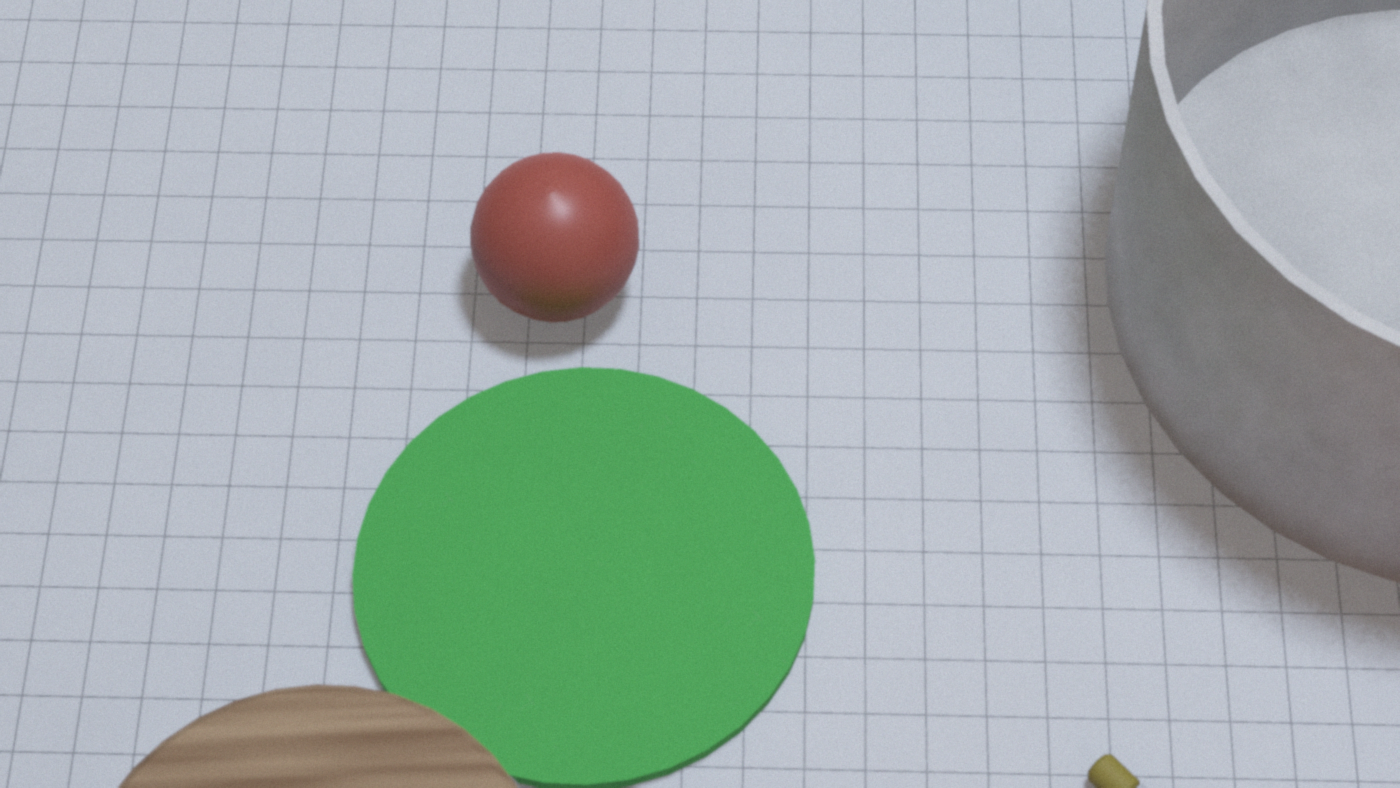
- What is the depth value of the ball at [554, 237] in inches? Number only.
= 24
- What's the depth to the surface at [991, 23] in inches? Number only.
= 27
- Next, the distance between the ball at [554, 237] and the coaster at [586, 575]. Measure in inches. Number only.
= 3
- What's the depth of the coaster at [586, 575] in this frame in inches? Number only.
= 24
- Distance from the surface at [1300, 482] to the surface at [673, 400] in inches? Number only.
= 6
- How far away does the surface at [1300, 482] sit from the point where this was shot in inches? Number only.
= 23
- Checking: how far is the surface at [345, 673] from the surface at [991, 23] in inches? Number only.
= 9
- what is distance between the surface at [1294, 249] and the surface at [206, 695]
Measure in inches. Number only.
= 11
